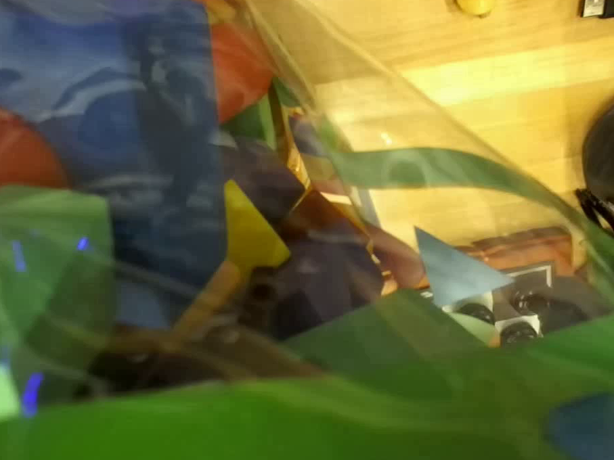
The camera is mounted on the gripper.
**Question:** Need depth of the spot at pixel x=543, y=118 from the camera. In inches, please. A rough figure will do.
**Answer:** 12 inches

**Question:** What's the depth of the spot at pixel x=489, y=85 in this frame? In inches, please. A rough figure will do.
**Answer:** 11 inches

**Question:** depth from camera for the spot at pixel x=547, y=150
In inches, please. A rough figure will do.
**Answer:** 12 inches

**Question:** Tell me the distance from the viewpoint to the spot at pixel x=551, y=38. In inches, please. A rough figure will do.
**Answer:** 11 inches

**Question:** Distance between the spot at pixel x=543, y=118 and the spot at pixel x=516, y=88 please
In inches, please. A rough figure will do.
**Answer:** 1 inch

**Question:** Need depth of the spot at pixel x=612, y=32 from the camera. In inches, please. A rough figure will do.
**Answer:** 11 inches

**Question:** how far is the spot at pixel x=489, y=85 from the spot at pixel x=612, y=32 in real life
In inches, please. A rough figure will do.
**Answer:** 3 inches

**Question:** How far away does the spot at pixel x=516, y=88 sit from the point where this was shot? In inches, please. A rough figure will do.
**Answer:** 11 inches

